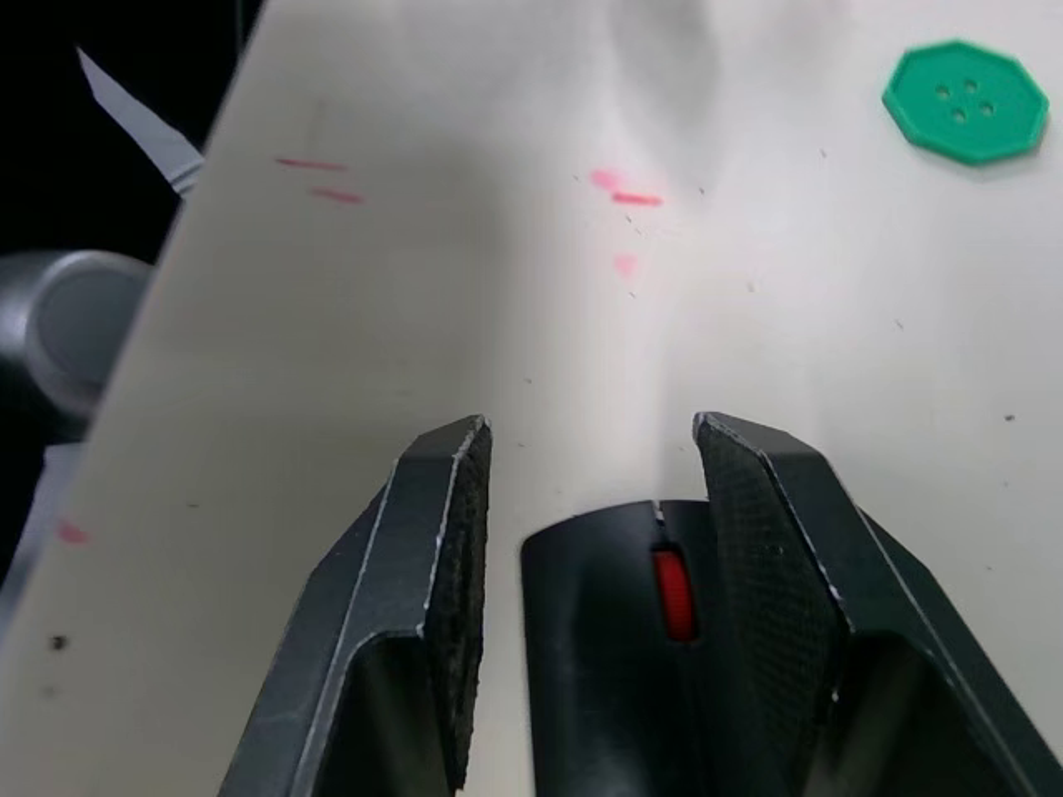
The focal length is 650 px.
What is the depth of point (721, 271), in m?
0.18
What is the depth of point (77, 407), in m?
0.32
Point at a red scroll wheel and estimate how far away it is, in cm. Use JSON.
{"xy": [668, 591], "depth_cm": 12.2}
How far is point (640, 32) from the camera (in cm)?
22.0
